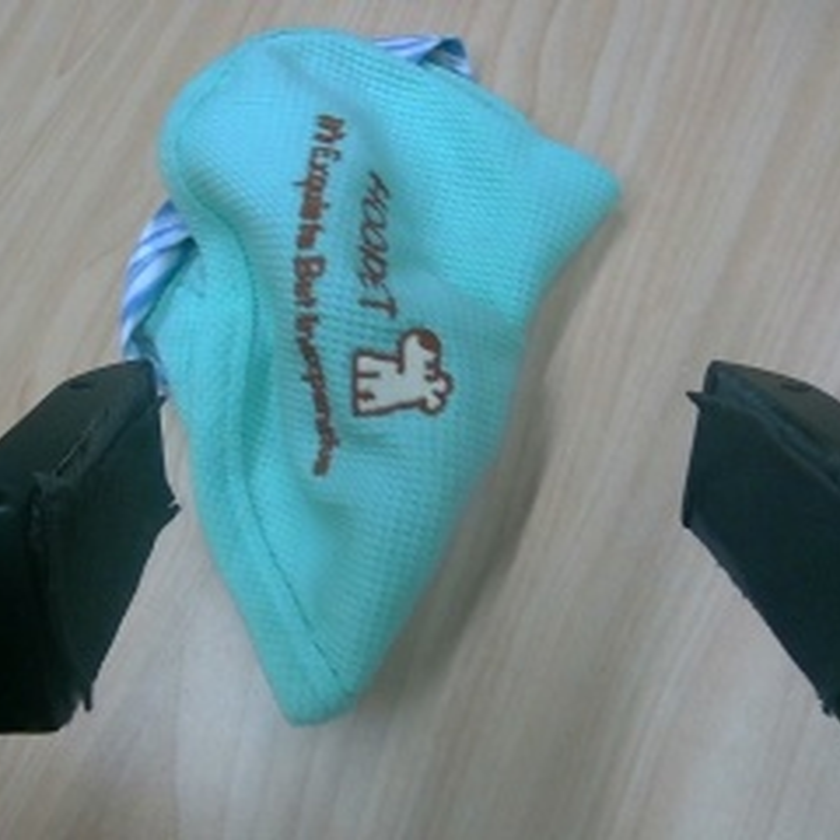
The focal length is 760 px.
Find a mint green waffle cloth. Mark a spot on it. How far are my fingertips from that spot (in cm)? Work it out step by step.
Where the fingertips would meet: pixel (439, 433), depth ≈ 11.2 cm
Mint green waffle cloth: pixel (390, 211), depth ≈ 20.3 cm
Ahead = object depth - fingertip depth = 20.3 - 11.2 = 9.1 cm
Right of the fingertips ≈ -0.5 cm
Down from the fingertips ≈ -5.8 cm
Distance = √(ahead² + right² + down²) = √(9.1² + (-0.5)² + (-5.8)²) = 10.8 cm
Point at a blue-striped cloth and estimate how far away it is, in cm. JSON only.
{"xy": [166, 243], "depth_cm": 24.3}
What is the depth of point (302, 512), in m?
0.203
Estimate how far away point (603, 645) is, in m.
0.187
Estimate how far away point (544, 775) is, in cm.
18.2
